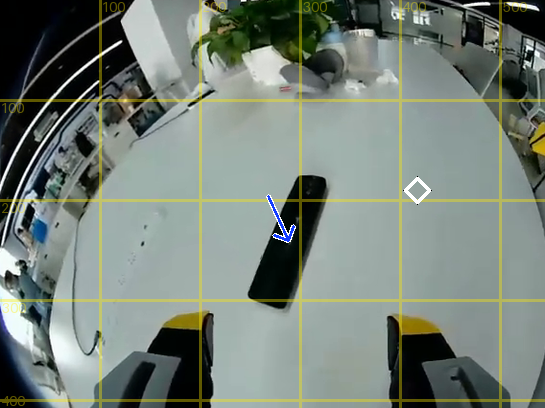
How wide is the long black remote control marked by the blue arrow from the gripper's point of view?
4.1 centimeters
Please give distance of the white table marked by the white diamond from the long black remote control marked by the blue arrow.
16.1 centimeters
